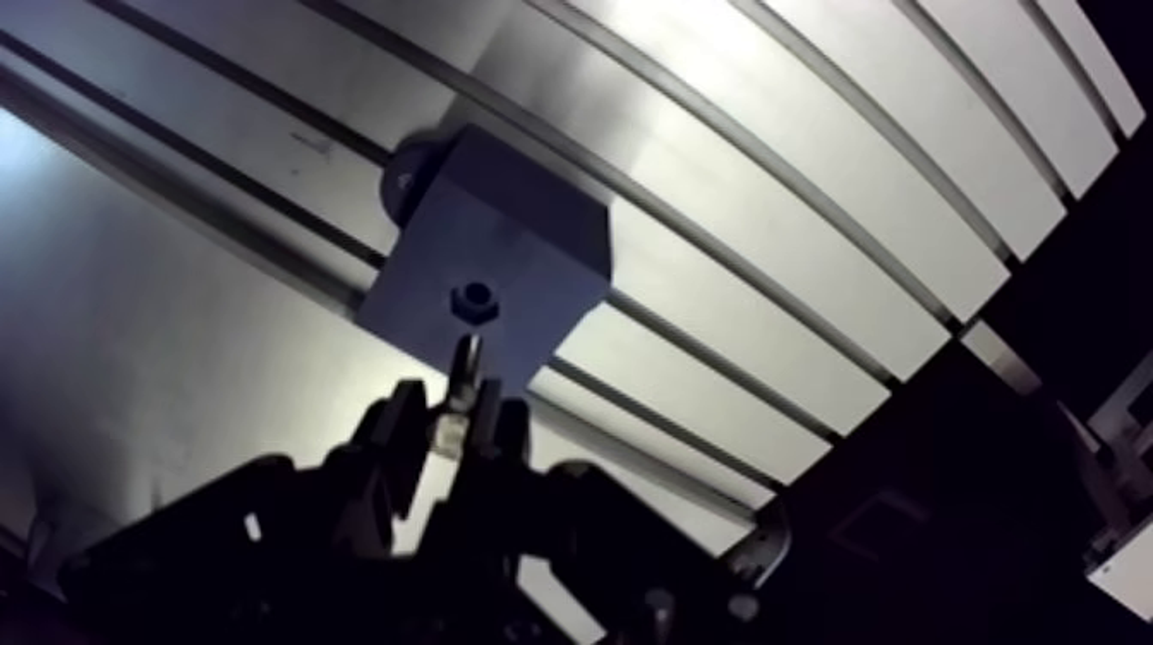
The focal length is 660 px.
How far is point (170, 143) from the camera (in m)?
0.283
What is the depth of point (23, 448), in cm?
40.4
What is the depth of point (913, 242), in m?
0.297
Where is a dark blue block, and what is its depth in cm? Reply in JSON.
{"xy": [501, 244], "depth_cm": 23.2}
